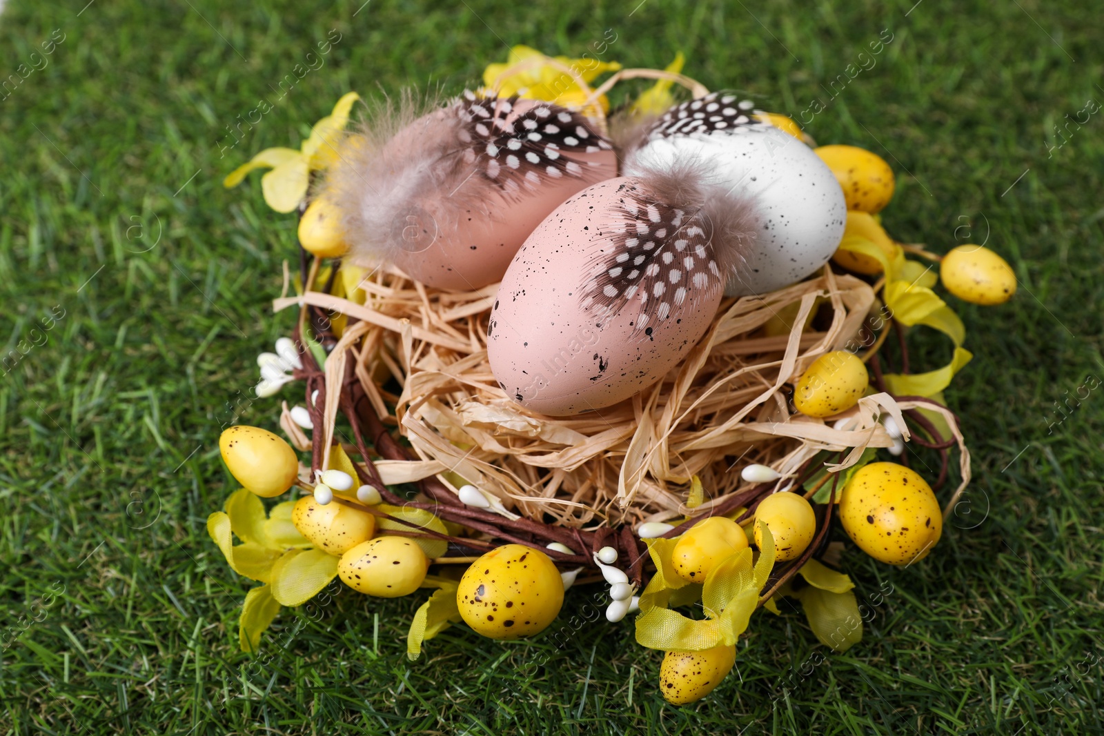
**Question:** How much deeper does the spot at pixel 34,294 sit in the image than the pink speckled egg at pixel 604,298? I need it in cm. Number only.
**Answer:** 9.3

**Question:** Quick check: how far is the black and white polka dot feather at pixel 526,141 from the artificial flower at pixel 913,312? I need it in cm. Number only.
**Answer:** 9.9

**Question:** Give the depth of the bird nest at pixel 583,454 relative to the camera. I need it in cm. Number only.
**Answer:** 25.1

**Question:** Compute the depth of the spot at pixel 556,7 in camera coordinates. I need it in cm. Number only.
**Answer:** 38.4

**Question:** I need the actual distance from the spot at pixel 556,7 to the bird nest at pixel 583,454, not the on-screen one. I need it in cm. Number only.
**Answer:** 19.4

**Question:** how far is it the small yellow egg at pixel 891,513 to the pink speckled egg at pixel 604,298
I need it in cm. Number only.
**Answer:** 7.6

